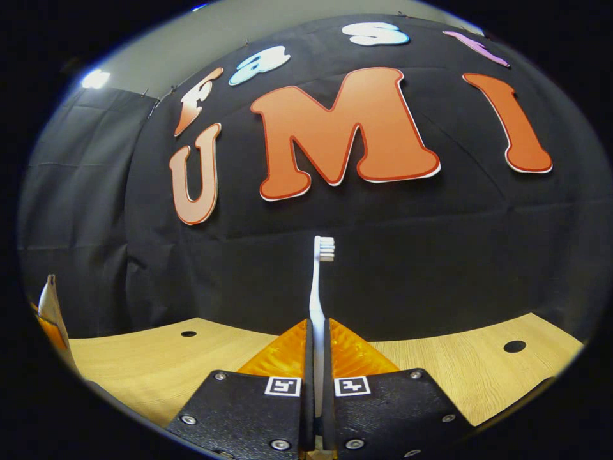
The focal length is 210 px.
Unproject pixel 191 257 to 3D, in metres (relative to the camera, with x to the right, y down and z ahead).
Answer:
(-0.386, 0.100, 0.600)

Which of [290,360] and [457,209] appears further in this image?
[457,209]

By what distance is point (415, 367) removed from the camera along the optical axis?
0.867 ft

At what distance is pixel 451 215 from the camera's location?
11.65 inches

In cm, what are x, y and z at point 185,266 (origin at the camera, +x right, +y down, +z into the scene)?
(-43.6, 14.3, 63.2)

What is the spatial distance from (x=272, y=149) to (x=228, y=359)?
1.864 ft

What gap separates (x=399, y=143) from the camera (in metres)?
0.31

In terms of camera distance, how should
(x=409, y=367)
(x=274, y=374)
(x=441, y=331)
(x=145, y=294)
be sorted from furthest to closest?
1. (x=145, y=294)
2. (x=441, y=331)
3. (x=409, y=367)
4. (x=274, y=374)

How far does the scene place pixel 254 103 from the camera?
0.42m

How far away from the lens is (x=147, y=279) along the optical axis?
585 millimetres

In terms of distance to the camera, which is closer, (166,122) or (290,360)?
(290,360)

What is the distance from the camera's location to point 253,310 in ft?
1.71

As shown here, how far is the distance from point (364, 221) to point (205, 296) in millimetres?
579

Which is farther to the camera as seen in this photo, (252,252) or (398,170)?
(252,252)

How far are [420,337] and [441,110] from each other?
54.5 centimetres

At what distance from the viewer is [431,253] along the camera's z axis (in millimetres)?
322

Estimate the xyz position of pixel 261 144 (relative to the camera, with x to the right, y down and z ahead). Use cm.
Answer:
(-10.6, -22.6, 43.0)

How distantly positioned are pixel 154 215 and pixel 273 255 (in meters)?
0.47

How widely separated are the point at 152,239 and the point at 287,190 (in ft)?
1.74

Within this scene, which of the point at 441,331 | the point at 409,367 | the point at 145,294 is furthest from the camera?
the point at 145,294

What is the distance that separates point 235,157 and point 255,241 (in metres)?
0.24

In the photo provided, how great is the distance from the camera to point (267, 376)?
0.217 ft

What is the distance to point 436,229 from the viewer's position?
31.2 centimetres
